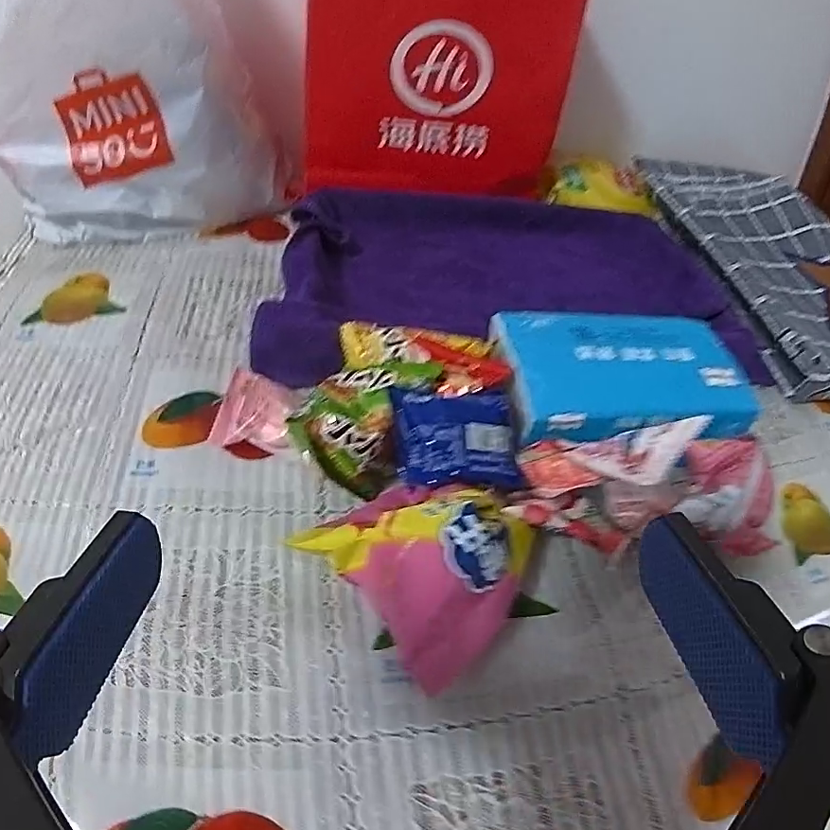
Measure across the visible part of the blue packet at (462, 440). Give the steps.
Physical size ≈ 5.8 cm
Opposite edges: (393, 439), (514, 441)
Size in the image = √((514 − 393)² + (441 − 439)²) = 121 px
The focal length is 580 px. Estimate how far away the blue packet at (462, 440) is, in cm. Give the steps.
Depth = focal length × physical size ÷ size in the image = 580 × 5.8 ÷ 121 = 27.8 cm
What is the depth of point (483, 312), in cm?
42.9
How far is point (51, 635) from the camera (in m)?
0.066
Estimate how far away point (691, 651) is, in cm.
8.3
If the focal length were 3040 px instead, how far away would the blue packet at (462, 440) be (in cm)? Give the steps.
Depth = focal length × physical size ÷ size in the image = 3040 × 5.8 ÷ 121 = 145.7 cm
